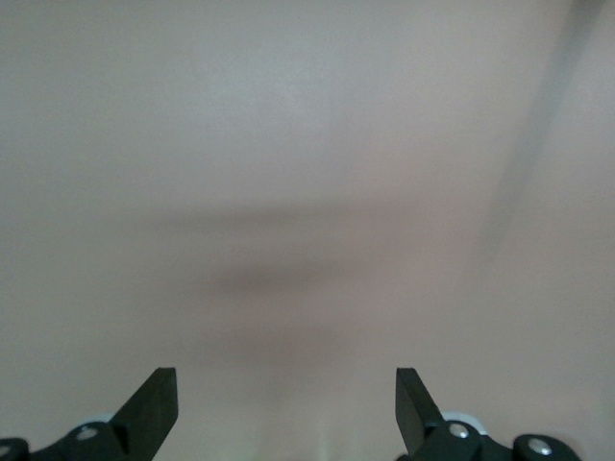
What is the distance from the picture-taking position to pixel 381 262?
62.5 centimetres

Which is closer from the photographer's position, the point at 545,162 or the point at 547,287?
the point at 545,162

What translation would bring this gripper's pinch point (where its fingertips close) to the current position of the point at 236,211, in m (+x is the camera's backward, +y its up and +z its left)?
(-0.417, 0.098, 0.104)

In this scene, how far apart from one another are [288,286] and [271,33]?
0.384 metres

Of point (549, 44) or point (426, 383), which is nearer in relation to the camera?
point (549, 44)

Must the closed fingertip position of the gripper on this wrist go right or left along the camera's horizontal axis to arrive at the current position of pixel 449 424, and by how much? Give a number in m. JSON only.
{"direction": "right", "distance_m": 0.050}

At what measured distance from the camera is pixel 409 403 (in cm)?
12.7

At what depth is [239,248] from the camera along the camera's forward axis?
0.598 metres

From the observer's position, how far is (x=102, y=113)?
0.528 meters

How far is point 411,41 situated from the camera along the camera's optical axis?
53.7 centimetres

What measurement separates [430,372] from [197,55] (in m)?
0.658

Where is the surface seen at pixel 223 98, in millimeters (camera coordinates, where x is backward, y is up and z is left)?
(-536, 197, 126)

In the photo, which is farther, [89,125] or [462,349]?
[462,349]

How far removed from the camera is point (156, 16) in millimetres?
502

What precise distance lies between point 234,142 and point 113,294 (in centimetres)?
31.5

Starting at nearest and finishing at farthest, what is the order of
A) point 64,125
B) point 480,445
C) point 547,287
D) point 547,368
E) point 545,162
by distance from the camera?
point 480,445 → point 64,125 → point 545,162 → point 547,287 → point 547,368

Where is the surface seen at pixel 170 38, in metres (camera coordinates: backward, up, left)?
(-0.510, 0.271, 0.193)

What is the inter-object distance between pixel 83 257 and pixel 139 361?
0.658 feet

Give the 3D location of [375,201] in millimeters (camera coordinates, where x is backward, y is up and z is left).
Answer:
(-596, 53, -103)

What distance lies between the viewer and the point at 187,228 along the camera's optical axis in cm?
58.2

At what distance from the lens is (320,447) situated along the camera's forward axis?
71.8 centimetres

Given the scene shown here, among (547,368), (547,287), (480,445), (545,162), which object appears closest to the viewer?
(480,445)

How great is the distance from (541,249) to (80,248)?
0.764 meters

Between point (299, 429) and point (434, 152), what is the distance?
0.558 metres

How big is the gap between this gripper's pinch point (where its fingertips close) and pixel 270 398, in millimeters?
569

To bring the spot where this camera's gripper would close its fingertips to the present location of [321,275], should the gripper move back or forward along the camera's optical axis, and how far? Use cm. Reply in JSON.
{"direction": "forward", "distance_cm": 45.7}

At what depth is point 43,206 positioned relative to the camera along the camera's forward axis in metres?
0.555
